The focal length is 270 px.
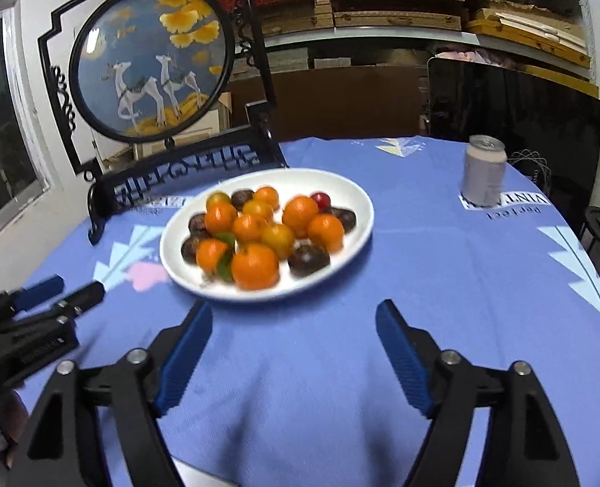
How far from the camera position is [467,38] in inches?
27.41

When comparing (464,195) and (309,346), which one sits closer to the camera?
(309,346)

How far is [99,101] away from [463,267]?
593mm

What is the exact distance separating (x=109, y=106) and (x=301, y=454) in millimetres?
539

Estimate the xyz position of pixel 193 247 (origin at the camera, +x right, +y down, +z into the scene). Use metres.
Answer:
(-0.120, 0.005, 0.289)

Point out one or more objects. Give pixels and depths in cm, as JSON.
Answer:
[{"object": "white plate", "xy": [359, 205], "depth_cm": 31.5}, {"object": "round deer painting", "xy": [152, 71], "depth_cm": 33.3}, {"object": "grey drink can", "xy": [483, 177], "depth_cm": 29.4}]

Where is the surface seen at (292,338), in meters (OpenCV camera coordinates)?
(-0.006, 0.081, 0.220)

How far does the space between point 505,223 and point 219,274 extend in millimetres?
360

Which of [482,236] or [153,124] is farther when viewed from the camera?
[153,124]

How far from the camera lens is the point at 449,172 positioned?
40.7cm

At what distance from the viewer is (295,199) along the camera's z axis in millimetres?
301

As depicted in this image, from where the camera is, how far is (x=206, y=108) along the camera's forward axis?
40.1 centimetres

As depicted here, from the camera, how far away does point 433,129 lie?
0.893 m

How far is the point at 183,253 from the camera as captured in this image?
0.290m

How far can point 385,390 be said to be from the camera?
0.561 ft

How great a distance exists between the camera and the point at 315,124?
1.086 m

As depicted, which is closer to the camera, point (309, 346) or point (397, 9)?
point (309, 346)

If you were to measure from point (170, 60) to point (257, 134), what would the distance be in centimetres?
21.3
